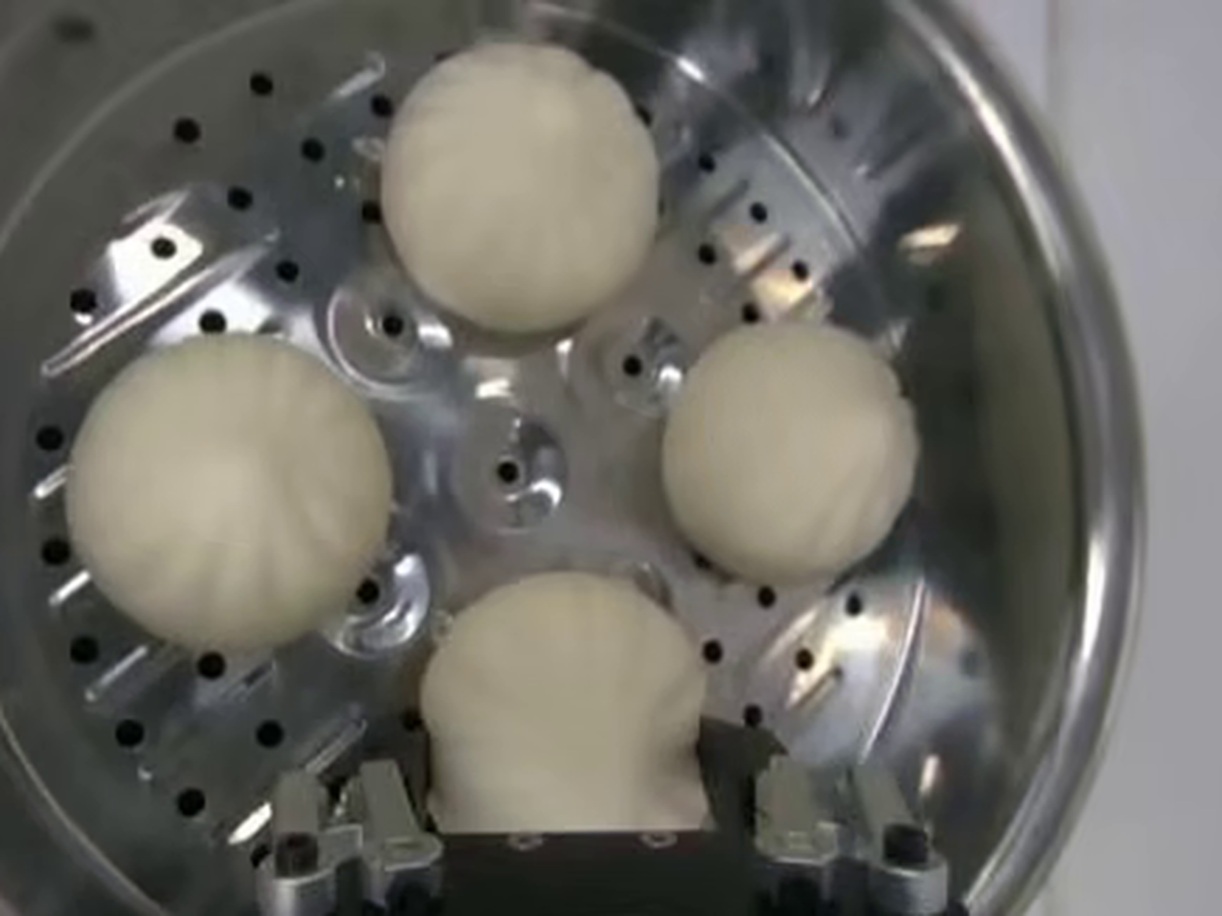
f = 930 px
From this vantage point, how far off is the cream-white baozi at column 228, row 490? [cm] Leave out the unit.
18.1
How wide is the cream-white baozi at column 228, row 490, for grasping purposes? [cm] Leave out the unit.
6.4
